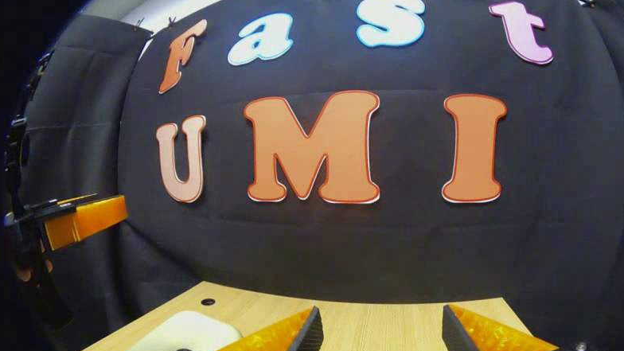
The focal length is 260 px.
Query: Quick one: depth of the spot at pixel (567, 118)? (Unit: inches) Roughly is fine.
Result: 16 inches.
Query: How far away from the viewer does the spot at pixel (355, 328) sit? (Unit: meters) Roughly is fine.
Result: 0.57 meters.
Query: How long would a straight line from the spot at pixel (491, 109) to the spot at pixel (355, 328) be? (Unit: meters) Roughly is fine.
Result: 0.74 meters.
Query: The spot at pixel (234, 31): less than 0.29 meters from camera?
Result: No.
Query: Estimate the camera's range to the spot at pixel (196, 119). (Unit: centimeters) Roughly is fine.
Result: 76 centimeters.
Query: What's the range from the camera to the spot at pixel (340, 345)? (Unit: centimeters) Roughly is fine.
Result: 50 centimeters.
